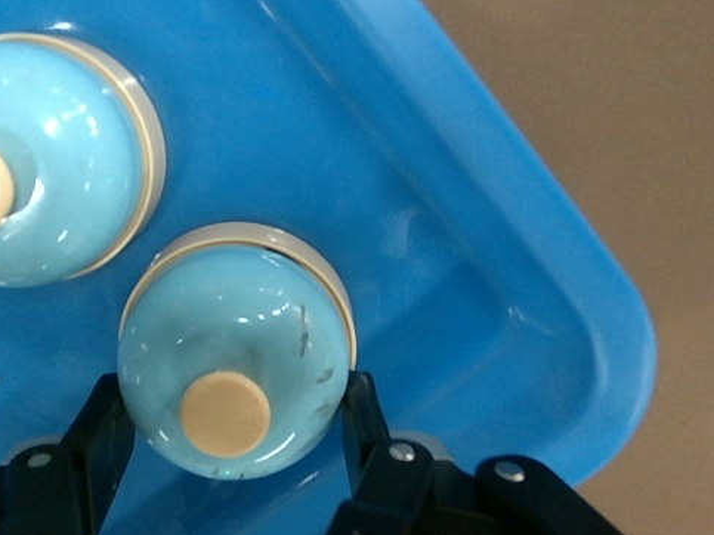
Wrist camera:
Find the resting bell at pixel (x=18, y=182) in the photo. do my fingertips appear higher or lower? lower
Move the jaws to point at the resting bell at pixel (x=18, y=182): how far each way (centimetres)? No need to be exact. 5 left, 6 up
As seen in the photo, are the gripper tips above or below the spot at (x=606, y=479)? above
